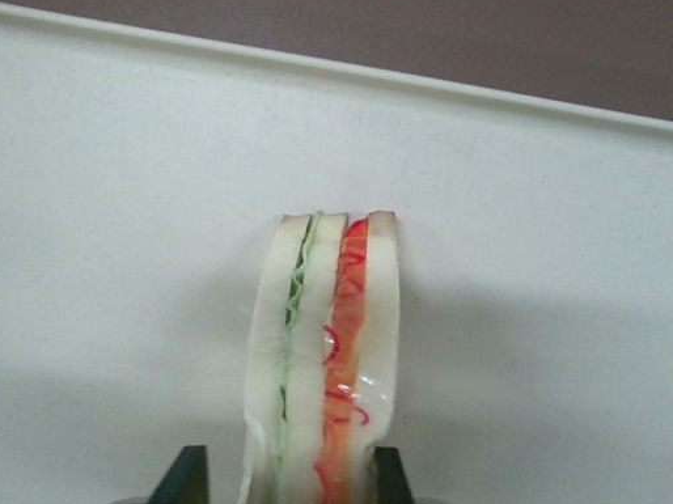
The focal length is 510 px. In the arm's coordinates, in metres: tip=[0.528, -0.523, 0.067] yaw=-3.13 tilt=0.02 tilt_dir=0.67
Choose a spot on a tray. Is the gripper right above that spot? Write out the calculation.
Tray: at (80, 246)
Where the gripper would land: (293, 469)
Offset right in the picture: about -0.093 m
Offset up in the picture: about 0.068 m
Picture right, in the arm's axes = (cos(yaw), sin(yaw)) = (cos(-3.13), sin(-3.13)) = (-1.000, -0.012)
Picture up, in the arm's axes = (-sin(yaw), cos(yaw)) = (0.012, -1.000)
Move = offset right * picture right + offset up * picture up = -0.093 * (-1.000, -0.012) + 0.068 * (0.012, -1.000) = (0.094, -0.067) m
Target = tip + move = (0.528, -0.523) + (0.094, -0.067) = (0.622, -0.590) m
Length of the move = sqrt(0.094^2 + (-0.067)^2) = 0.115 m
Lined up (within 0.02 m)? 0.115 >= 0.02, so no
